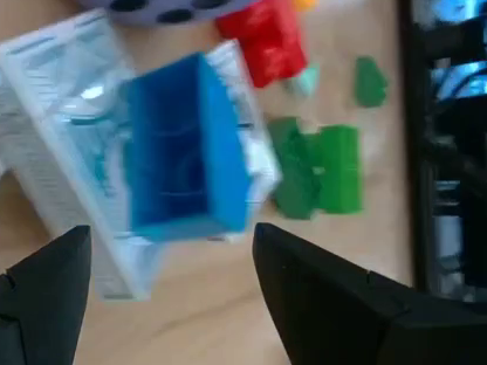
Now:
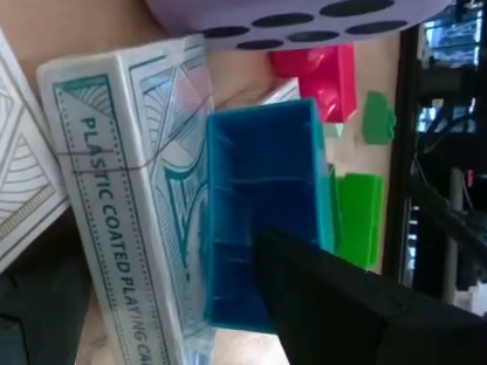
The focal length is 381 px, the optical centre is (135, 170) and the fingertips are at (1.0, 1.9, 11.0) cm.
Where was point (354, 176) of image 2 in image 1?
[326, 129]
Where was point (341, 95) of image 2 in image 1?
[288, 51]
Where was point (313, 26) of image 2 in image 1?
out of view
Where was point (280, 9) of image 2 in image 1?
out of view
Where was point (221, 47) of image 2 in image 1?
[144, 22]
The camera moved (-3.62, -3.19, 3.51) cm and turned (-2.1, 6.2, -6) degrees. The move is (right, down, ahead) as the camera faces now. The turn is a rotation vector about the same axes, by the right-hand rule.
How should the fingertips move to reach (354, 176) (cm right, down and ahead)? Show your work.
Same point in image 1: (326, 129)
Lens distortion: small
Without the rotation = (326, 129) rotated by (2.1, -6.2, 6) degrees = (281, 134)
Shift in x = 281 - 354 = -73 px
Pixels from centre = 281 - 135 = 146 px
Depth = (focal length * move right - pixels from centre * move ahead) / shift = (381 * (-3.62) - 146 * 3.51) / (-73) = (-1379.22 - 512.46) / (-73) = -1891.68 / (-73) = 25.9 cm
Right of the camera = (x - centre x) * depth / focal length = (354 - 135) * 25.9 / 381 = 14.9 cm
Down from the camera = (y - centre y) * depth / focal length = (176 - 170) * 25.9 / 381 = 0.4 cm
Offset = (right, down, depth) - fingertips = (14.9, 0.4, 25.9) - (1.0, 1.9, 11.0) = (13.9, -1.5, 14.9) cm
Between the fingers? no
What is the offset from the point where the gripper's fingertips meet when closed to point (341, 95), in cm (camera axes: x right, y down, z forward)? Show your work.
Same point in image 1: (288, 51)
Lens distortion: small
Without the rotation = (288, 51) rotated by (2.1, -6.2, 6) degrees = (255, 55)
Shift in x = 255 - 341 = -86 px
Pixels from centre = 255 - 135 = 120 px
Depth = (focal length * move right - pixels from centre * move ahead) / shift = (381 * (-3.62) - 120 * 3.51) / (-86) = (-1379.22 - 421.2) / (-86) = -1800.42 / (-86) = 20.9 cm
Right of the camera = (x - centre x) * depth / focal length = (341 - 135) * 20.9 / 381 = 11.3 cm
Down from the camera = (y - centre y) * depth / focal length = (95 - 170) * 20.9 / 381 = -4.1 cm
Offset = (right, down, depth) - fingertips = (11.3, -4.1, 20.9) - (1.0, 1.9, 11.0) = (10.3, -6.0, 9.9) cm
Between the fingers? no
